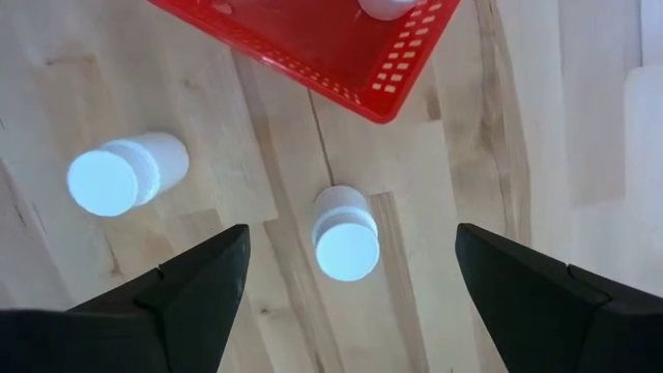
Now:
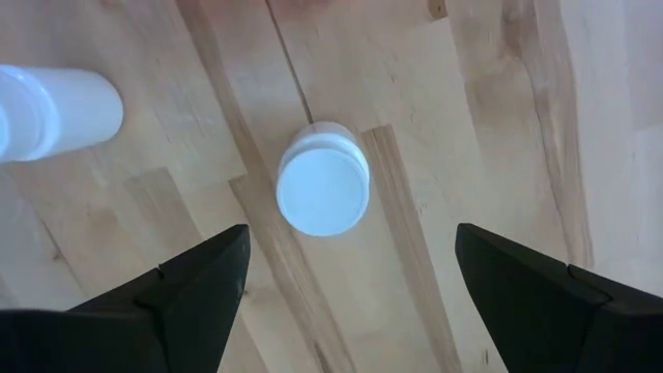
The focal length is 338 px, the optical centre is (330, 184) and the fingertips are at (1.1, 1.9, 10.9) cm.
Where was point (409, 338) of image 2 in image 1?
[392, 357]
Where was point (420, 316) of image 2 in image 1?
[402, 339]
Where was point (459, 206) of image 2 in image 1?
[438, 256]
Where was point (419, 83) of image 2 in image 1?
[416, 164]
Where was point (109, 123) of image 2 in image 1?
[177, 173]
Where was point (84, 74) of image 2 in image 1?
[165, 136]
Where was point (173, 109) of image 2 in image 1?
[227, 166]
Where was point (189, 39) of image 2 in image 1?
[247, 117]
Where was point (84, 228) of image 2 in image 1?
[141, 250]
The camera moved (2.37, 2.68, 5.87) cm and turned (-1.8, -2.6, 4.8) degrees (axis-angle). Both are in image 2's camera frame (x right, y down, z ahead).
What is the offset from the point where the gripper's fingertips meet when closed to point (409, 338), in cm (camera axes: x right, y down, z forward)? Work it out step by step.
Same point in image 1: (392, 357)
Lens distortion: small
Without the rotation = (392, 357) rotated by (1.8, 2.6, -4.8) degrees = (421, 339)
Disparity in x = 421 − 409 = 12 px
Pixels from centre = 421 − 330 = 91 px
Depth = (focal length × move right − pixels from centre × move ahead) / disparity = (338 × 2.37 − 91 × 5.87) / 12 = (801.06 − 534.17) / 12 = 266.89 / 12 = 22.2 cm
Right of the camera = (x − centre x) × depth / focal length = (409 − 330) × 22.2 / 338 = 5.2 cm
Down from the camera = (y − centre y) × depth / focal length = (338 − 184) × 22.2 / 338 = 10.1 cm
Offset = (right, down, depth) − fingertips = (5.2, 10.1, 22.2) − (1.1, 1.9, 10.9) = (4.1, 8.2, 11.3) cm
Would closing now pinch that exact spot? no
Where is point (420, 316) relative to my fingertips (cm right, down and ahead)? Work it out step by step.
Same point in image 1: (402, 339)
Lens distortion: small
Without the rotation = (402, 339) rotated by (1.8, 2.6, -4.8) degrees = (429, 321)
Disparity in x = 429 − 420 = 9 px, too small to triangulate
Depth by eye ≈ 22.6 cm
Right of the camera = (x − centre x) × depth / focal length = (420 − 330) × 22.6 / 338 = 6.0 cm
Down from the camera = (y − centre y) × depth / focal length = (316 − 184) × 22.6 / 338 = 8.8 cm
Offset = (right, down, depth) − fingertips = (6.0, 8.8, 22.6) − (1.1, 1.9, 10.9) = (4.9, 6.9, 11.7) cm
Would closing now pinch that exact spot? no
